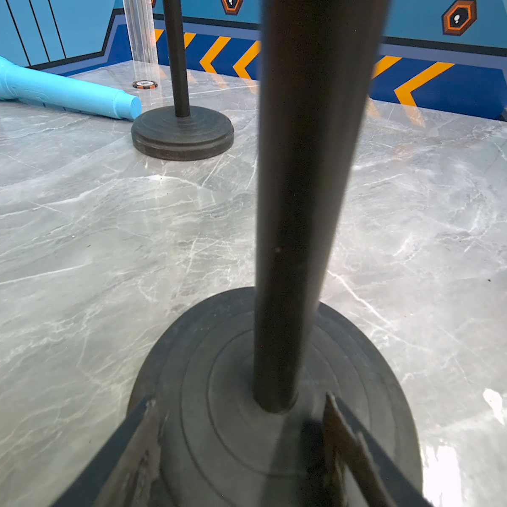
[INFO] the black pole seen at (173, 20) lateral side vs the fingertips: left
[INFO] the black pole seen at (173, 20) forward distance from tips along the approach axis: 0.255 m
